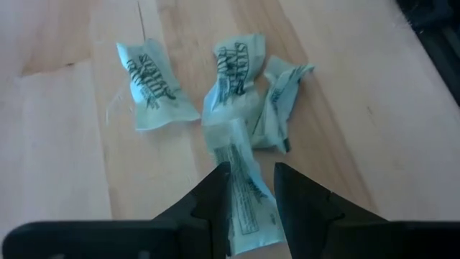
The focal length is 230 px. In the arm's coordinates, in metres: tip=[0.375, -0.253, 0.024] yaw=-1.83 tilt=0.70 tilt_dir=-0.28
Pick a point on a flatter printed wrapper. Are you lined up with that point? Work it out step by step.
Flatter printed wrapper: pixel (163, 103)
Where the gripper would land if lowered straight down: (253, 172)
Offset right in the picture ≈ -0.044 m
Offset up in the picture ≈ 0.035 m
Picture right, in the arm's axes = (cos(yaw), sin(yaw)) = (cos(-1.83), sin(-1.83)) = (-0.256, -0.967)
Picture up, in the arm's axes = (-sin(yaw), cos(yaw)) = (0.967, -0.256)
Move = offset right · picture right + offset up · picture up = -0.044 · (-0.256, -0.967) + 0.035 · (0.967, -0.256) = (0.045, 0.034) m
Goal = tip + move = (0.375, -0.253) + (0.045, 0.034) = (0.420, -0.219) m
Length of the move = √(0.045² + 0.034²) = 0.056 m
Lined up (within 0.02 m)? 0.056 ≥ 0.02, so no
